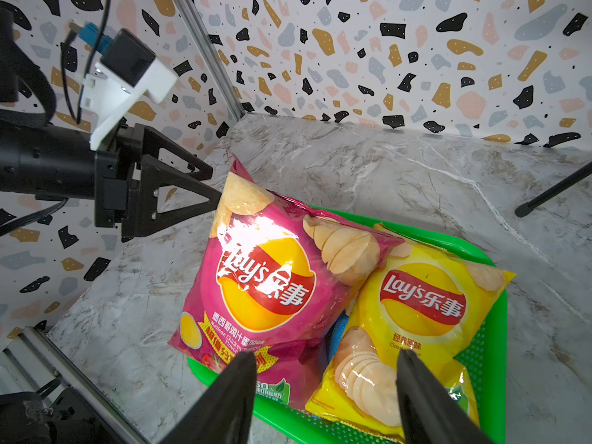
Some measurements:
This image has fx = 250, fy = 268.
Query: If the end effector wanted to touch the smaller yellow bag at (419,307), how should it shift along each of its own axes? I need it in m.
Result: 0.090 meters to the right; 0.093 meters down; 0.121 meters forward
